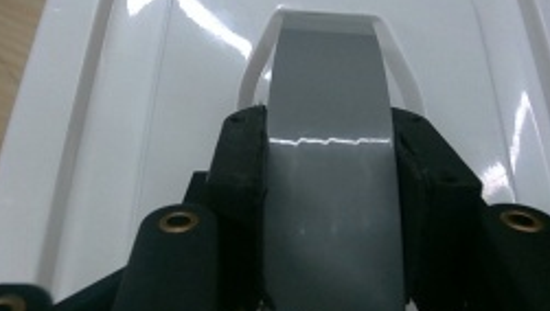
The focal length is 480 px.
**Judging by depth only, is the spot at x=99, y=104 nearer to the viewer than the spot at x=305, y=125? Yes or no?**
no

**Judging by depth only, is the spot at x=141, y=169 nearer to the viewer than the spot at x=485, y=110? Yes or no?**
yes

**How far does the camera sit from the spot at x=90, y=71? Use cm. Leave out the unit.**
14

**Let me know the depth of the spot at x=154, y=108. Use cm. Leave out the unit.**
13

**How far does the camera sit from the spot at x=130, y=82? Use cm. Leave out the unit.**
14

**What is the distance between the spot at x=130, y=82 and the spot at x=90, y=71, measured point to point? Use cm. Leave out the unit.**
1

